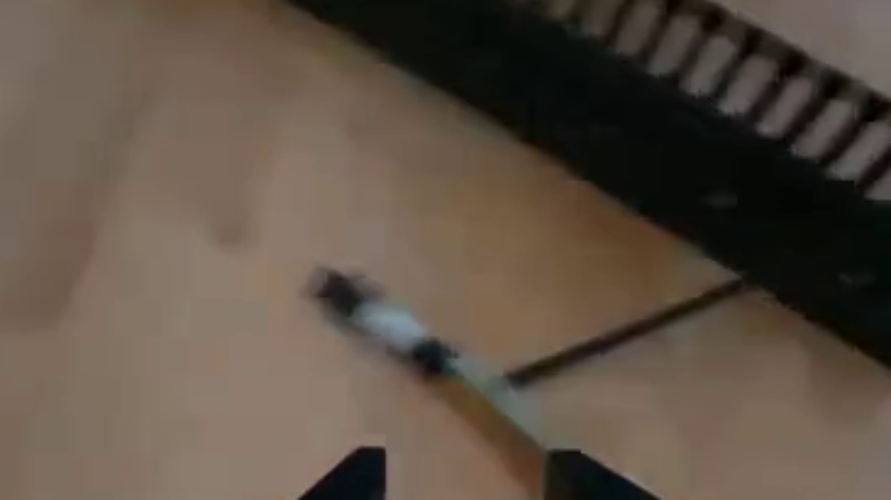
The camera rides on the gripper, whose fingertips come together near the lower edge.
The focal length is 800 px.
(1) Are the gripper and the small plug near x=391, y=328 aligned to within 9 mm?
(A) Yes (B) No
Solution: B
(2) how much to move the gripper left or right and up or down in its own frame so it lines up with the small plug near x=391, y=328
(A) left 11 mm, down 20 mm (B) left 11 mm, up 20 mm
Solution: A
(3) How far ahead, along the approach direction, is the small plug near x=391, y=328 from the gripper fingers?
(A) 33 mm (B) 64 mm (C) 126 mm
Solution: C
